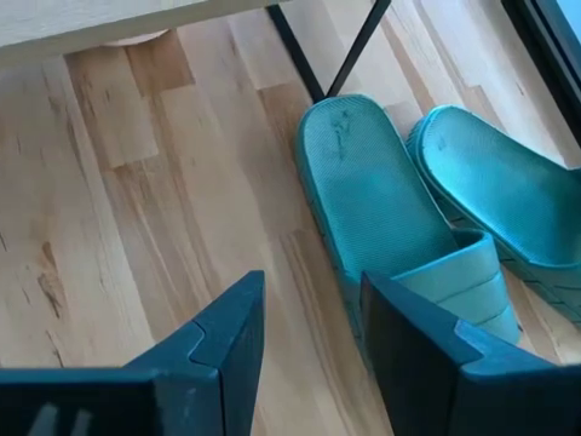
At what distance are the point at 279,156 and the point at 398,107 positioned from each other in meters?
0.118

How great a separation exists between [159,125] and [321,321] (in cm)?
18.9

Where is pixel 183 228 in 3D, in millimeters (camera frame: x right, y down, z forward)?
(-77, 7, 280)

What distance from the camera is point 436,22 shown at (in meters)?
0.375

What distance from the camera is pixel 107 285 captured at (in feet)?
0.853

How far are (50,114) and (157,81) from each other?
0.266 ft

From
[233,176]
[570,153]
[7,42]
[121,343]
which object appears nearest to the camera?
[7,42]

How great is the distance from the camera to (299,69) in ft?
1.086

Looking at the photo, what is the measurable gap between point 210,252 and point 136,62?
6.31 inches

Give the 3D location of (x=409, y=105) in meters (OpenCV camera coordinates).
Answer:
(0.104, -0.098, 0.344)

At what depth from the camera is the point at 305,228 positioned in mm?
299

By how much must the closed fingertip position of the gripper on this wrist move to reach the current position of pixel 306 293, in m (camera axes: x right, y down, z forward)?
(0.004, 0.036, 0.178)

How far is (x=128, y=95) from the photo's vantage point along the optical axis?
29.4cm

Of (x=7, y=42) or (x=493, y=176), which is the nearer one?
(x=7, y=42)

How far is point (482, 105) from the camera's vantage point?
0.361m

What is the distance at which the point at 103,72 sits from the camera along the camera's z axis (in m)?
0.294

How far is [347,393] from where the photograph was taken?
0.276m

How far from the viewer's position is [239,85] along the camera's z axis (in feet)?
1.037

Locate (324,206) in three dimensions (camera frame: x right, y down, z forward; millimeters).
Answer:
(24, -8, 281)

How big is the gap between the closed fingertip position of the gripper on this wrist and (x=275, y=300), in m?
0.178

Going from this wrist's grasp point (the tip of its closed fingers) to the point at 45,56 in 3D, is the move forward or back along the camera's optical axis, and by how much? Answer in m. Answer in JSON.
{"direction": "forward", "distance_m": 0.043}

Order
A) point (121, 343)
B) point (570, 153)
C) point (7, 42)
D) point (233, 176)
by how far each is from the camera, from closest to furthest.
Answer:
point (7, 42) → point (121, 343) → point (233, 176) → point (570, 153)

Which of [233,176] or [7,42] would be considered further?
[233,176]

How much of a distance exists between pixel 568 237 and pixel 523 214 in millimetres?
38

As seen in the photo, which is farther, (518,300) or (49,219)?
(518,300)

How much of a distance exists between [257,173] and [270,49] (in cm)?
11.3

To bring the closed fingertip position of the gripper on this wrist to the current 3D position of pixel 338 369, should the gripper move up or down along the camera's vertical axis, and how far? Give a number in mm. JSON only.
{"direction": "down", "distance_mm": 89}
